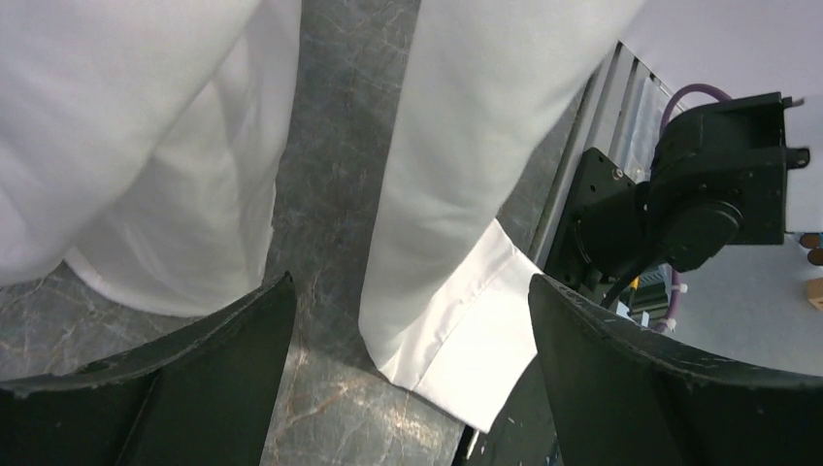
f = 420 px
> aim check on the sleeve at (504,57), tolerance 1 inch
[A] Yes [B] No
B
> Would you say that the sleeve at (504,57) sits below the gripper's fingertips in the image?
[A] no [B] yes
A
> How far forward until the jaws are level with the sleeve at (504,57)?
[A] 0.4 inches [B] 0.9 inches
A
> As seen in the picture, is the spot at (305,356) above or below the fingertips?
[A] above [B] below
B
